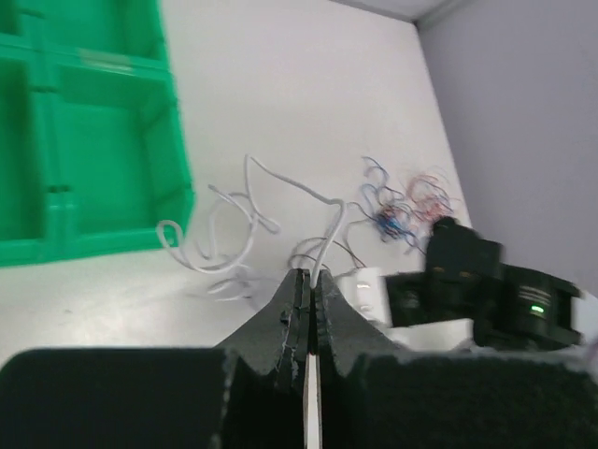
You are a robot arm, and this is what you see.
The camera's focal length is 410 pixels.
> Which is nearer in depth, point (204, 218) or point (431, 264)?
Point (431, 264)
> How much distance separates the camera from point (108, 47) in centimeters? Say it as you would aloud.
Forty-eight centimetres
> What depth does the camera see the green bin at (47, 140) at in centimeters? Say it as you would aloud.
Thirty-five centimetres
